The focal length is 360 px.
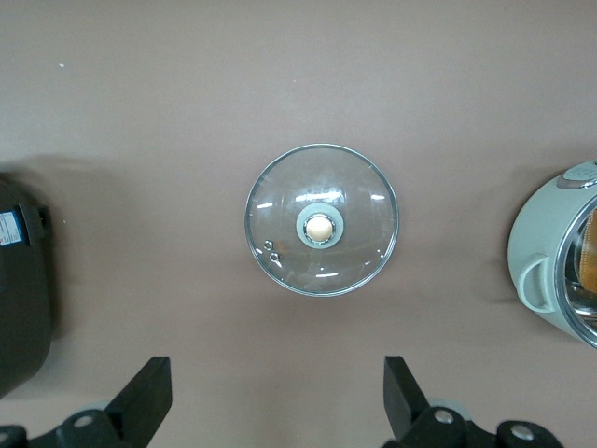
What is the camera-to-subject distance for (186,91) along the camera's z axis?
0.546 meters

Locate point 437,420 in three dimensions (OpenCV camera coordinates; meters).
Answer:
(0.039, 0.055, 0.102)

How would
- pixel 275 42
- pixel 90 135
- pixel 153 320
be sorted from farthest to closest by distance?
pixel 153 320
pixel 90 135
pixel 275 42

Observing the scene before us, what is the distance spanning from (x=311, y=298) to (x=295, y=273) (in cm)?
4.8

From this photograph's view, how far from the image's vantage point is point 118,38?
0.540m

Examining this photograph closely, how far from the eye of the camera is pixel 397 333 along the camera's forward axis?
0.588 metres

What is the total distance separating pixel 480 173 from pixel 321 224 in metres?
0.251

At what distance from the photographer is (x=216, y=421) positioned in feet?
2.091

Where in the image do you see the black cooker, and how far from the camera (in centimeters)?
(19, 280), 52.1 centimeters

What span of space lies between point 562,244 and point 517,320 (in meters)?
0.191

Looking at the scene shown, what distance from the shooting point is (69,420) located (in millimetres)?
105

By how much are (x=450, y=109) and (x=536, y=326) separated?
368 mm

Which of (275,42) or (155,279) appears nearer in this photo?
(275,42)

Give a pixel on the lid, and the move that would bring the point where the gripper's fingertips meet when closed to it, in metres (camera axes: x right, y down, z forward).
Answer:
(322, 219), offset (0.041, -0.074, 0.368)

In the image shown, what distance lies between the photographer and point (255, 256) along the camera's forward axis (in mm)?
576

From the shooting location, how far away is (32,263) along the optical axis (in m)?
0.543

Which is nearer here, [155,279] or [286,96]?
[286,96]

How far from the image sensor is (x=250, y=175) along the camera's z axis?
1.841ft

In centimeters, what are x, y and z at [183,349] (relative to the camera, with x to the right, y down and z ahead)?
(-20.3, 20.8, 61.8)
